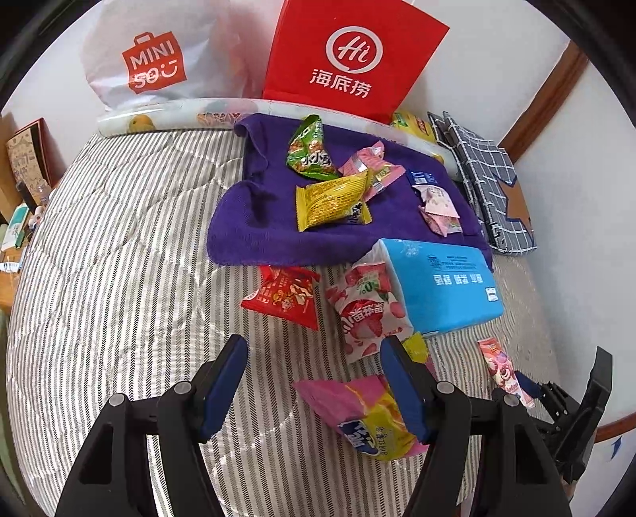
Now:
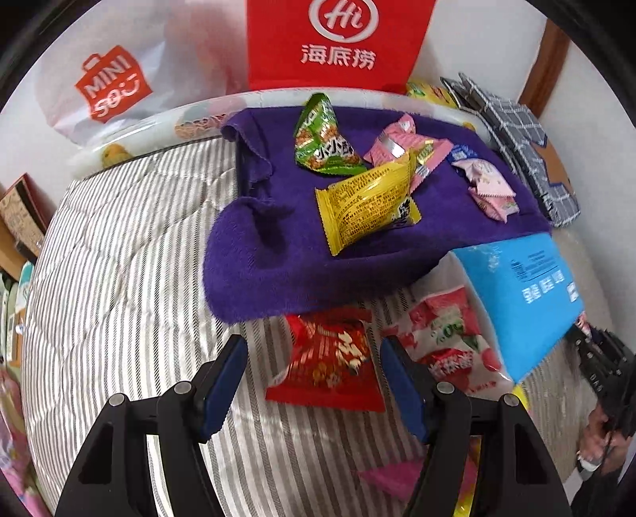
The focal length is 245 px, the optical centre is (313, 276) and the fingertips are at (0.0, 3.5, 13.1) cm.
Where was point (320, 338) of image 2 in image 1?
[281, 276]
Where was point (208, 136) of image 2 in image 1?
[221, 127]
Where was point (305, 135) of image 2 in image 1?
[298, 145]
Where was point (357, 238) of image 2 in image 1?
[318, 222]
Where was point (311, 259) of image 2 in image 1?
[285, 229]
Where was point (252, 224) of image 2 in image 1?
[249, 199]
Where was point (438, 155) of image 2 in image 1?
[392, 177]
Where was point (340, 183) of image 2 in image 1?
[315, 185]
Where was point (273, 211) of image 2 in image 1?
[264, 195]
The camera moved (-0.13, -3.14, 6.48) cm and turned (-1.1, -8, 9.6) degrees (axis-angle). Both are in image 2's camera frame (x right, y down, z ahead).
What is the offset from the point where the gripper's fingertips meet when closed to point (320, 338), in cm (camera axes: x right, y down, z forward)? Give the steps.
Match in image 1: (281, 276)
Lens distortion: small
Without the rotation = (281, 276) rotated by (1.1, 8, -9.6) degrees = (315, 274)
Parallax in y = 274 - 338 = -64 px
Pixels from centre = 274 - 276 = -2 px
Depth = (focal length * move down - pixels from centre * move ahead) / parallax = (245 * (-3.14) - (-2) * 6.48) / (-64) = (-769.3 - (-12.96)) / (-64) = -756.34 / (-64) = 11.8 cm
Right of the camera = (x - centre x) * depth / focal length = (320 - 313) * 11.8 / 245 = 0.3 cm
Down from the camera = (y - centre y) * depth / focal length = (338 - 276) * 11.8 / 245 = 3.0 cm
From the fingertips = (right, down, depth) - fingertips = (0.3, 3.0, 11.8) - (0.0, 3.5, 13.1) = (0.3, -0.5, -1.3) cm
Between the fingers? yes
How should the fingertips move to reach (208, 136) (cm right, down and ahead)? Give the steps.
Match in image 1: (221, 127)
Lens distortion: too large to triangulate
Depth by eye ≈ 23.0 cm
Right of the camera ≈ -12.2 cm
Down from the camera ≈ -16.2 cm
From the fingertips = (right, down, depth) - fingertips = (-12.2, -16.2, 23.0) - (0.0, 3.5, 13.1) = (-12.2, -19.7, 9.9) cm
Between the fingers? no
